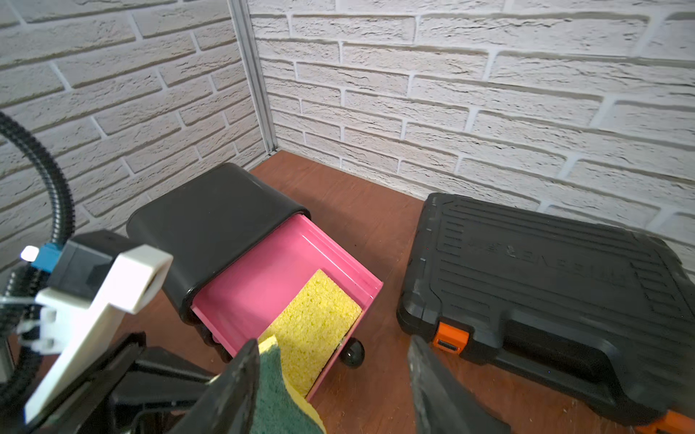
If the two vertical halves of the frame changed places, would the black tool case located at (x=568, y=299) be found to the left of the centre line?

yes

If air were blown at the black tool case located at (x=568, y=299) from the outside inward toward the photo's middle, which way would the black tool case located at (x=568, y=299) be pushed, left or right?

left

